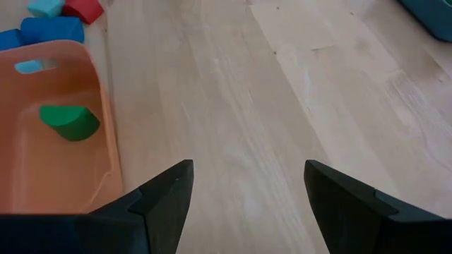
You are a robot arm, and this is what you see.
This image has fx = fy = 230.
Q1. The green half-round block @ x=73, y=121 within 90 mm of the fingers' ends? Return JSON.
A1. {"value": false}

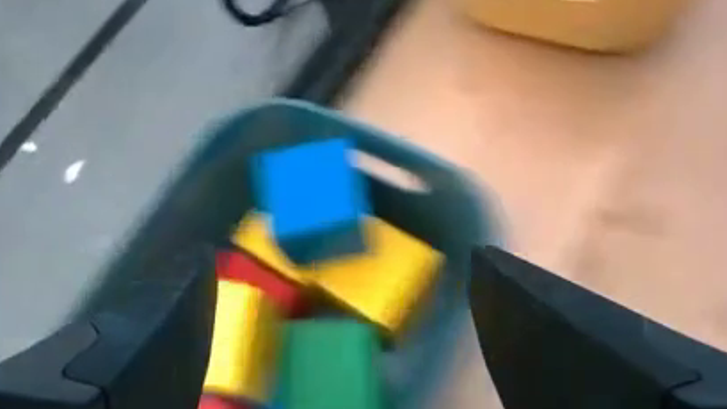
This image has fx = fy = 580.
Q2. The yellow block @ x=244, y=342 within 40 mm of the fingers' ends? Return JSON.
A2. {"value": false}

